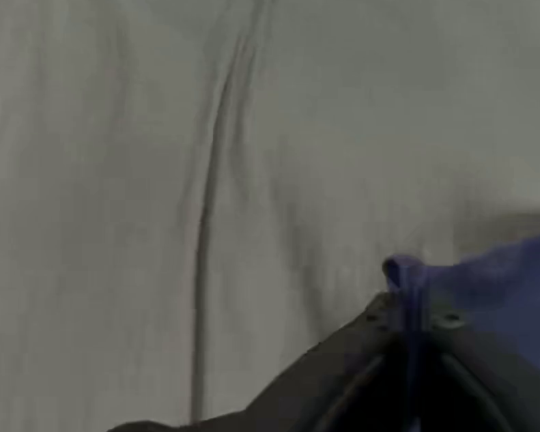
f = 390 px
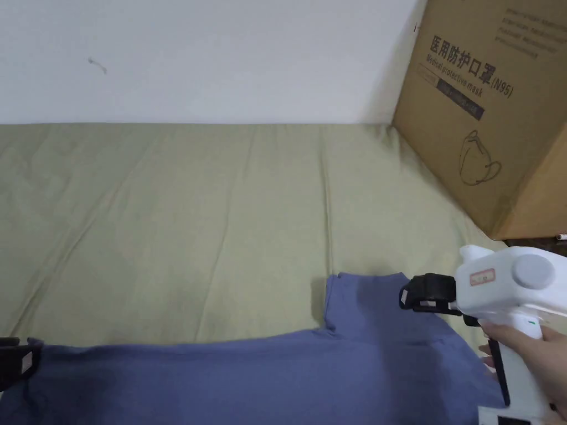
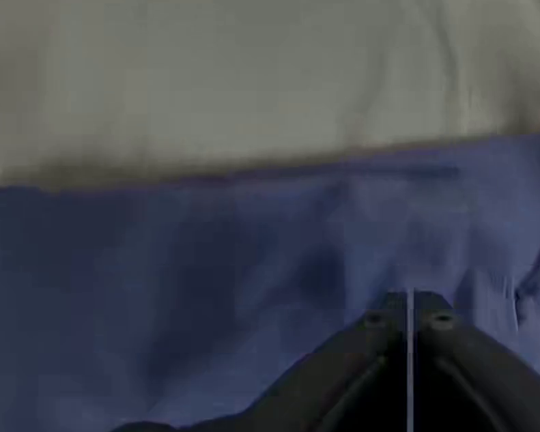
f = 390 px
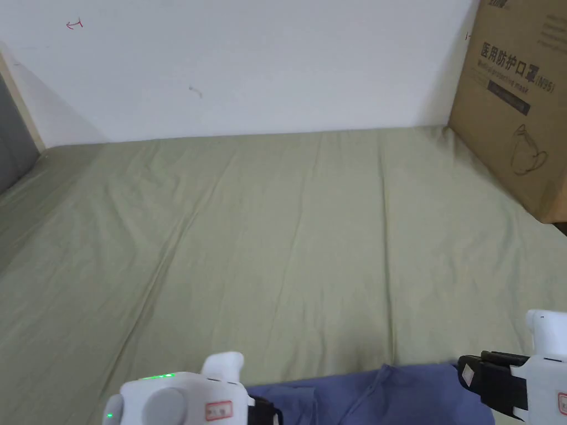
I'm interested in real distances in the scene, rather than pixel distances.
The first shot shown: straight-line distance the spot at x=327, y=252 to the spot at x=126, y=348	12.1cm
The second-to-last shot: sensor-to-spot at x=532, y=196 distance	17.2cm
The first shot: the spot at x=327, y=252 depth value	20.2cm
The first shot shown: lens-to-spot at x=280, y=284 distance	20.1cm
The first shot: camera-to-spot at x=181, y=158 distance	23.4cm
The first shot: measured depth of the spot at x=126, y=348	20.1cm
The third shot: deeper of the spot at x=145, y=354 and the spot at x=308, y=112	The spot at x=308, y=112
